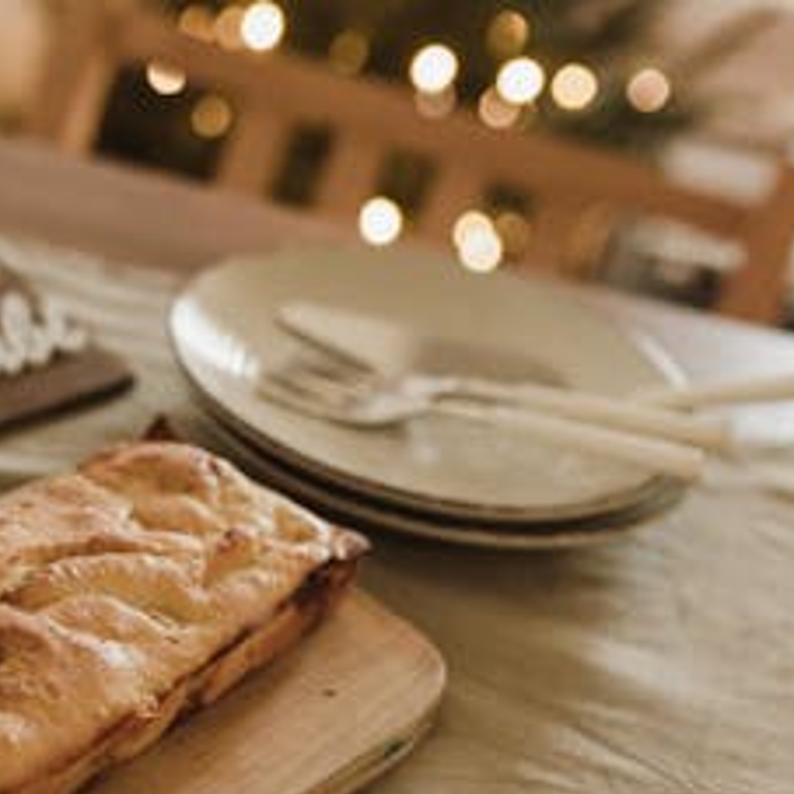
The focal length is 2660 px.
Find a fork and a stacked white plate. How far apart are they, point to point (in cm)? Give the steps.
Fork: pixel (564, 400), depth ≈ 98.7 cm
Stacked white plate: pixel (421, 445), depth ≈ 99.3 cm
Difference across the image ≈ 5.5 cm
Depth difference = 99.3 - 98.7 = 0.6 cm
Total distance = sqrt(difference across the image^2 + depth difference^2) = sqrt(5.5^2 + 0.6^2) = 5.5 cm
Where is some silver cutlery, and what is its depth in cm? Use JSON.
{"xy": [494, 417], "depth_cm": 98.3}
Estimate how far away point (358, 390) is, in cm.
101.3
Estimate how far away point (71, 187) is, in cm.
119.9
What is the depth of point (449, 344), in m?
1.063
